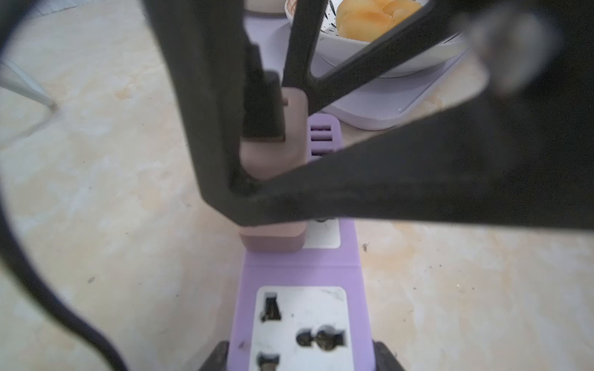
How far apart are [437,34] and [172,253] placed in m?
0.138

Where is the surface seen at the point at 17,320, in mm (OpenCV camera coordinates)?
(-121, 54, 97)

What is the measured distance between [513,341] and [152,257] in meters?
0.173

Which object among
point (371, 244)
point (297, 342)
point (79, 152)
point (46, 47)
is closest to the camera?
point (297, 342)

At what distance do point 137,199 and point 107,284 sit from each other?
4.8cm

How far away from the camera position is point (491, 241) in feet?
0.457

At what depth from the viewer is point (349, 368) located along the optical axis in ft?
0.224

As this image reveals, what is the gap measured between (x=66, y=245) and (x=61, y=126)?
10.6cm

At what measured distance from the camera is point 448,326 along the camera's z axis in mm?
109

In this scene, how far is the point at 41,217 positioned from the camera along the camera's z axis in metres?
0.129

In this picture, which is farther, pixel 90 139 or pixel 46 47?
pixel 46 47

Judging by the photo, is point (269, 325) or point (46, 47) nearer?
point (269, 325)

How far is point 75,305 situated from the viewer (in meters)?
0.103

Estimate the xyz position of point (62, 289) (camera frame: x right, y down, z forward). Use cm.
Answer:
(-10.9, 4.5, 10.6)

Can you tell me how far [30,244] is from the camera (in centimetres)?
11.9

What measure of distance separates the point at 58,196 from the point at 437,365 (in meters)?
0.213

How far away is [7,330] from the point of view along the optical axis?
94 millimetres

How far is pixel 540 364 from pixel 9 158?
0.310 m

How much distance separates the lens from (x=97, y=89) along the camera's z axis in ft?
0.692

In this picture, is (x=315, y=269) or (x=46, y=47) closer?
(x=315, y=269)

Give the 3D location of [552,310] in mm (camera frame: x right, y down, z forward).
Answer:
(122, 57, 117)

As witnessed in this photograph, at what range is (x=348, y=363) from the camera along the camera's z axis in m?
0.069

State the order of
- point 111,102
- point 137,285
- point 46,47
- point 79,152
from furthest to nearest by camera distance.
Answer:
point 46,47
point 111,102
point 79,152
point 137,285
